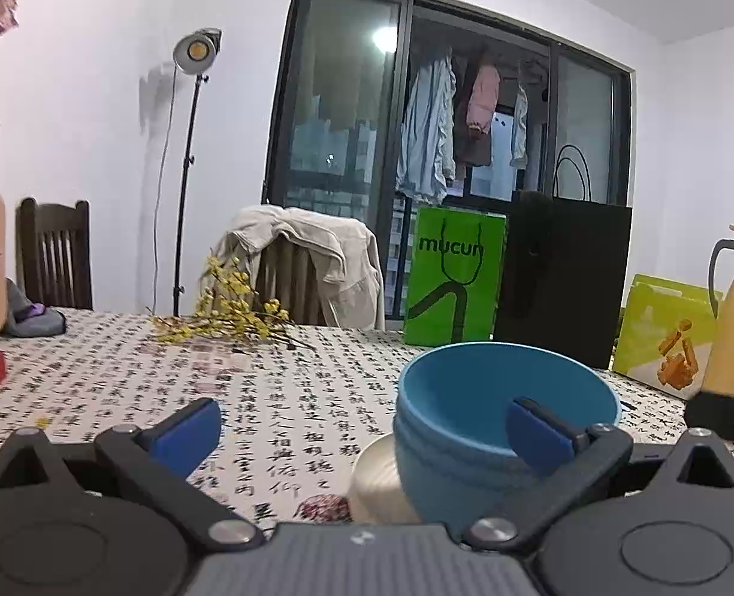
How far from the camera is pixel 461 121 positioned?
3049mm

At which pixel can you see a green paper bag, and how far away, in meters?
(452, 281), 0.881 meters

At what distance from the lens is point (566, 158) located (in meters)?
2.682

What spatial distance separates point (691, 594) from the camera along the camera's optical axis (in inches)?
1.50

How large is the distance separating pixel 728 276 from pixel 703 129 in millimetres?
1087

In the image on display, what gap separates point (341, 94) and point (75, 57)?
1.563 m

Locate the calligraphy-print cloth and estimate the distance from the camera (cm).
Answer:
(99, 418), 40.9 cm

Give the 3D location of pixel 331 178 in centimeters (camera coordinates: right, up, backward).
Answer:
(-19.6, 65.3, -238.6)

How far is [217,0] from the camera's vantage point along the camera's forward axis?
6.218 feet

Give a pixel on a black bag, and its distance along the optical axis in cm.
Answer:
(561, 281), 84.4 cm

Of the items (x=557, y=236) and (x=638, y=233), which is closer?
(x=557, y=236)

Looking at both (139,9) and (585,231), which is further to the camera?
(139,9)

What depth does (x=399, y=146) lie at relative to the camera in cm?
238.5

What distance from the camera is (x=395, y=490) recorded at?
1.125 ft

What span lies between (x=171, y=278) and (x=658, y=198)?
323.4cm

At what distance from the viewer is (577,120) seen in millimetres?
2663

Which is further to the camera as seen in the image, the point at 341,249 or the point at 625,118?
the point at 625,118

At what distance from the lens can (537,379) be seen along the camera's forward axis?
338 mm

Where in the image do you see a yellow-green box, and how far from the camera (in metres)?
(662, 338), 0.707 metres

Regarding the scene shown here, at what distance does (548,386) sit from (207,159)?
6.674 ft

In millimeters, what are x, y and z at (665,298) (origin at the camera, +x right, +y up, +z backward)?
(564, -3, -711)
